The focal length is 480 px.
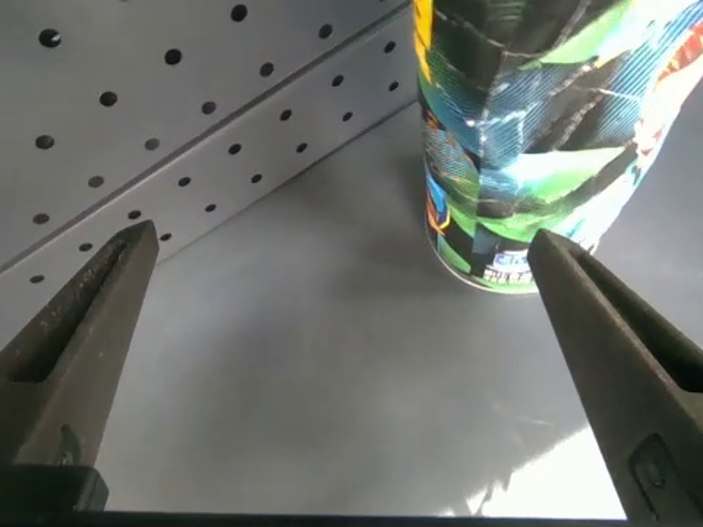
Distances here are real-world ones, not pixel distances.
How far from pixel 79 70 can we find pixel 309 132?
0.10 metres

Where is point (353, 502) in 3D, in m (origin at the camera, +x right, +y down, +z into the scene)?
(0.001, 0.089, 0.176)

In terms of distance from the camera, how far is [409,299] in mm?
207

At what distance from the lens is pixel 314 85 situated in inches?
7.57

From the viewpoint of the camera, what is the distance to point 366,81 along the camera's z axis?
0.21 meters

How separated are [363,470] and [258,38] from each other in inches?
6.32

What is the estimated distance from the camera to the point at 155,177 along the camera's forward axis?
7.21 inches

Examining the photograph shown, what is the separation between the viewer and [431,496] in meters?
0.17

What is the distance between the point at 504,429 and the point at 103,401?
14.3 cm

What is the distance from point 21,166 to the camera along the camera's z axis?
0.15 metres

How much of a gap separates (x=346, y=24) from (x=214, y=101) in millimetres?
56

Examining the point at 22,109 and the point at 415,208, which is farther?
the point at 415,208

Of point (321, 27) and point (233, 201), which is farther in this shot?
point (233, 201)

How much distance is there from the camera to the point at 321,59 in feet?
0.60

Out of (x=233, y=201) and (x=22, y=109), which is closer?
(x=22, y=109)

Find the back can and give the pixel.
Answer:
(539, 132)

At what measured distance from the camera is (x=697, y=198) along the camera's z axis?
8.25 inches

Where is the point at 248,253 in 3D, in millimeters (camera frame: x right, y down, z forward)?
(-50, -4, 226)
